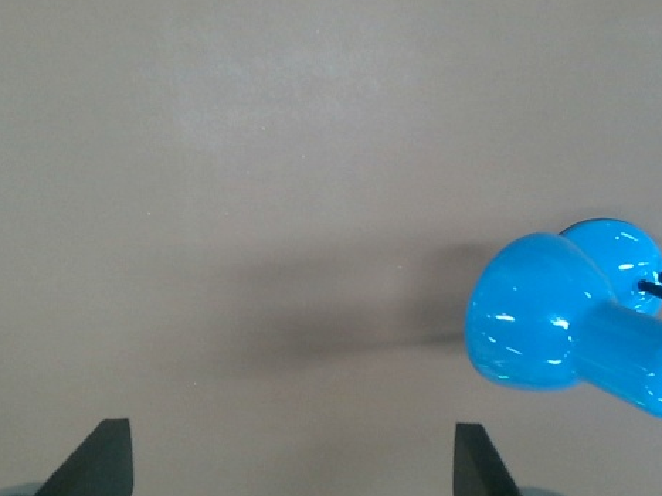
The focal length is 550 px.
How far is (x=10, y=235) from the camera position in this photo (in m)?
0.570

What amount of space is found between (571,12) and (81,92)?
49.6 cm

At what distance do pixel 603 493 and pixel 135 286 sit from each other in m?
0.574

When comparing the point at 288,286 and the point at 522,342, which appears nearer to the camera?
the point at 522,342

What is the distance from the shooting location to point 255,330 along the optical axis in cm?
59.0

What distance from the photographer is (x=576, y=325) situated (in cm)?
33.3

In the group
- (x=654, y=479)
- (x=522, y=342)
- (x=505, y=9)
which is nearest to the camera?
(x=522, y=342)

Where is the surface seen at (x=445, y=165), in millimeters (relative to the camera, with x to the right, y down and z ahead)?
(118, -85, 561)

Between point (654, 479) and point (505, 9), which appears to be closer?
point (505, 9)

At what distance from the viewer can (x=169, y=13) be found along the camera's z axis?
0.533 metres

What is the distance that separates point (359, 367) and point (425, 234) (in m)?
0.161

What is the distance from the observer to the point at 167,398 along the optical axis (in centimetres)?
60.3

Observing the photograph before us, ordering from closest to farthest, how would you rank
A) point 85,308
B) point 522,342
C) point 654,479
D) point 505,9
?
1. point 522,342
2. point 505,9
3. point 85,308
4. point 654,479

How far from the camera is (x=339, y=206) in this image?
0.567m

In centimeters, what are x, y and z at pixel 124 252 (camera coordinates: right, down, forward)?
(-21.6, 0.5, 57.4)

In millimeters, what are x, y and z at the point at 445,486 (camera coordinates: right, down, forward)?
(130, 271, 625)

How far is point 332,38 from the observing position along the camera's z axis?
53.8cm

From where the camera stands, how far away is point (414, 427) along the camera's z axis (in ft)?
2.007

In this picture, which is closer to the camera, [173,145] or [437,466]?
[173,145]

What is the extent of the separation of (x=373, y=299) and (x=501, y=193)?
0.569 ft

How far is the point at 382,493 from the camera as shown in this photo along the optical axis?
0.626 m

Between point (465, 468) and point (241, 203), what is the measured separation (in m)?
0.458

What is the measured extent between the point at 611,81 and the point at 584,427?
0.376m
